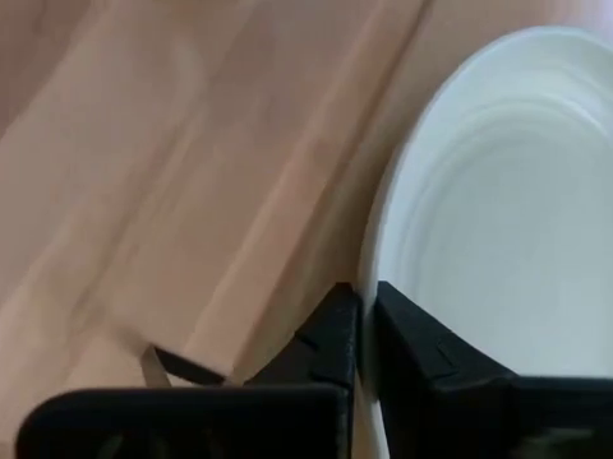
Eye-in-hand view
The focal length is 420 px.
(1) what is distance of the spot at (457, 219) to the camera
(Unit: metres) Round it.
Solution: approximately 0.14 metres
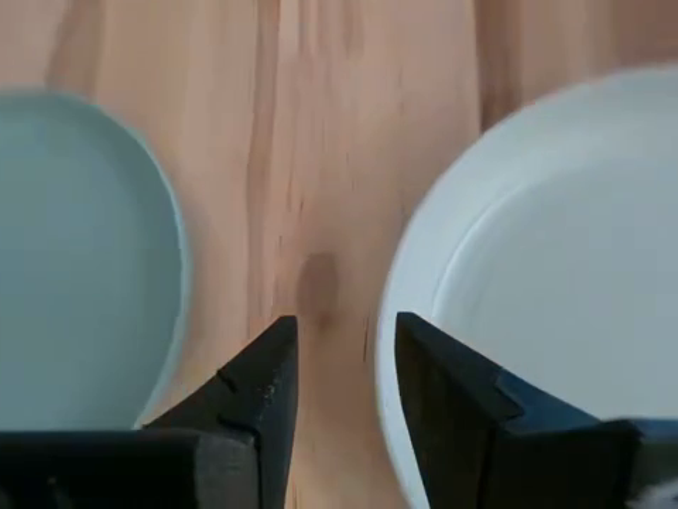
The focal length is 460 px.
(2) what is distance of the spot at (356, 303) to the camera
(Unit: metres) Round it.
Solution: approximately 0.18 metres
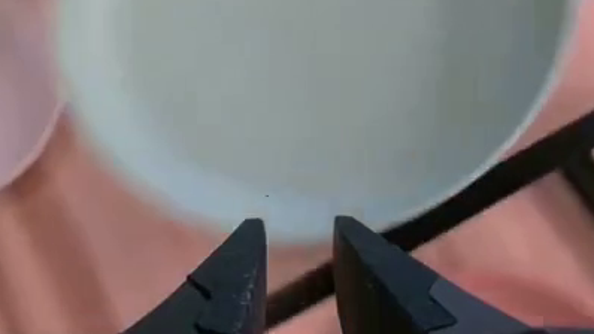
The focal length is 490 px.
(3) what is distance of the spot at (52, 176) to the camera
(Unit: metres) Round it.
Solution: approximately 0.37 metres
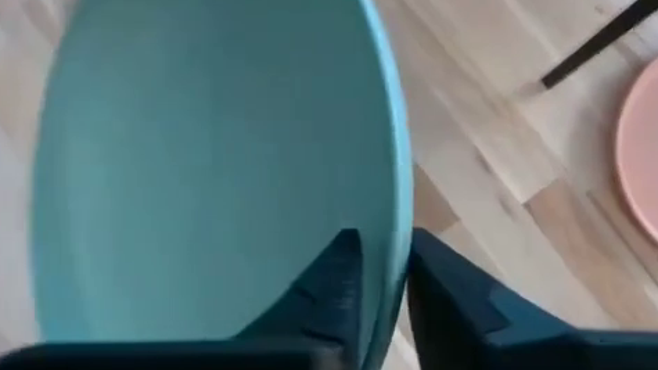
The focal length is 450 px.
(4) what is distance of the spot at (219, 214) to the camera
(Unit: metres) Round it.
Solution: approximately 0.16 metres
